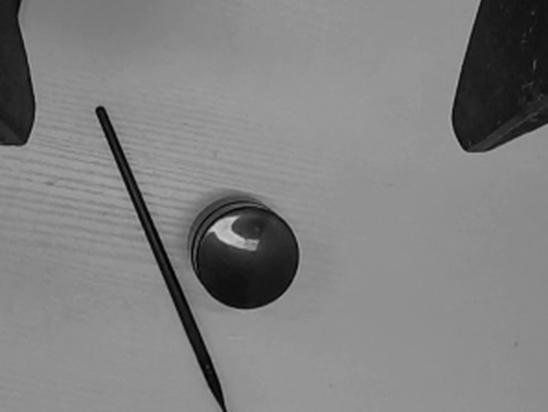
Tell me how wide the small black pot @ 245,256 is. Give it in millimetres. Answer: 46 millimetres
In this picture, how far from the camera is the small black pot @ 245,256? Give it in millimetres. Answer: 306 millimetres
